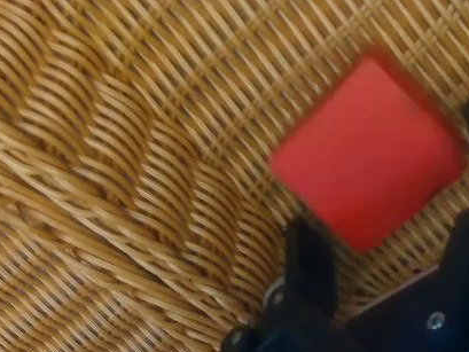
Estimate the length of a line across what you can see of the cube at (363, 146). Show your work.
Actual span ~ 5.4 cm
Edge pixels: (319, 102), (424, 206)
Span in the image = sqrt((424 - 319)**2 + (206 - 102)**2) = 148 px
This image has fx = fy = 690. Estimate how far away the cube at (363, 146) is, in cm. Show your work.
Depth = focal length * actual span / span in the image = 690 * 5.4 / 148 = 25.2 cm
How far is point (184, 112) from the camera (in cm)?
29.2
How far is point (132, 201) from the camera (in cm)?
27.1
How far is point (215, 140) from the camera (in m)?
0.299
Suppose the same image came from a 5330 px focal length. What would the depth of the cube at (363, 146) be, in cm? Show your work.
Depth = focal length * actual span / span in the image = 5330 * 5.4 / 148 = 194.5 cm
